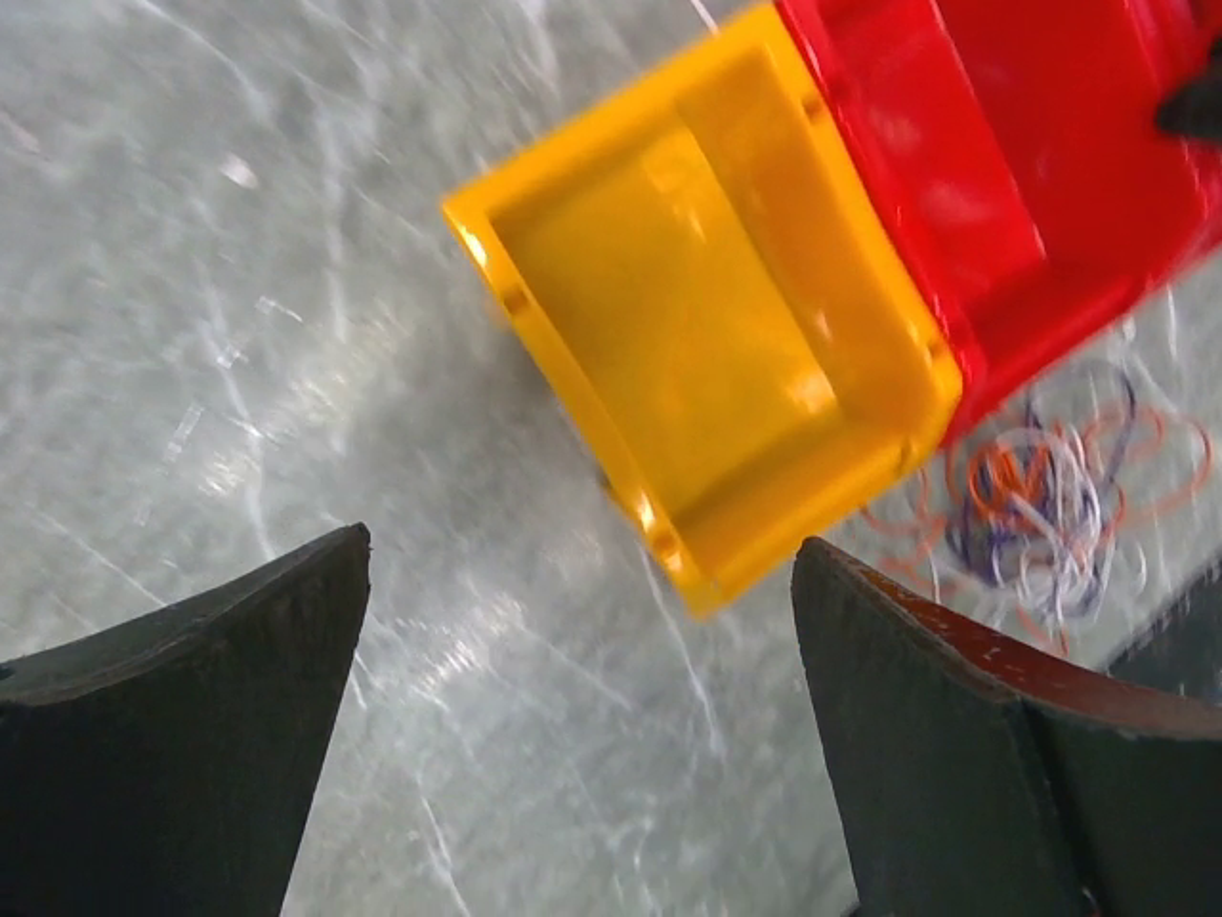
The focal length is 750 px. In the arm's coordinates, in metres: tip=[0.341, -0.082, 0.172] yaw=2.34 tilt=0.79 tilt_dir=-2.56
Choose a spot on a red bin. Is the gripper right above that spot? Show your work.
Red bin: at (1033, 199)
Where the gripper would land: (521, 464)
Gap right in the image ≈ 0.229 m
Gap up in the image ≈ 0.118 m
Image right, in the arm's axes = (cos(yaw), sin(yaw)) = (cos(2.34), sin(2.34)) = (-0.696, 0.718)
Image up, in the arm's axes = (-sin(yaw), cos(yaw)) = (-0.718, -0.696)
Move = gap right × image right + gap up × image up = 0.229 × (-0.696, 0.718) + 0.118 × (-0.718, -0.696) = (-0.244, 0.082) m
New position = tip + move = (0.341, -0.082) + (-0.244, 0.082) = (0.097, 0.000) m
Length of the move = √((-0.244)² + 0.082²) = 0.257 m
Lined up (within 0.02 m)? 0.257 ≥ 0.02, so no
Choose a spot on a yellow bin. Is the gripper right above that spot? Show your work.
Yellow bin: at (684, 256)
Where the gripper would land: (521, 464)
Gap right in the image ≈ 0.066 m
Gap up in the image ≈ 0.085 m
Image right, in the arm's axes = (cos(yaw), sin(yaw)) = (cos(2.34), sin(2.34)) = (-0.696, 0.718)
Image up, in the arm's axes = (-sin(yaw), cos(yaw)) = (-0.718, -0.696)
Move = gap right × image right + gap up × image up = 0.066 × (-0.696, 0.718) + 0.085 × (-0.718, -0.696) = (-0.107, -0.012) m
New position = tip + move = (0.341, -0.082) + (-0.107, -0.012) = (0.234, -0.094) m
Length of the move = √((-0.107)² + (-0.012)²) = 0.108 m
Lined up (within 0.02 m)? 0.108 ≥ 0.02, so no
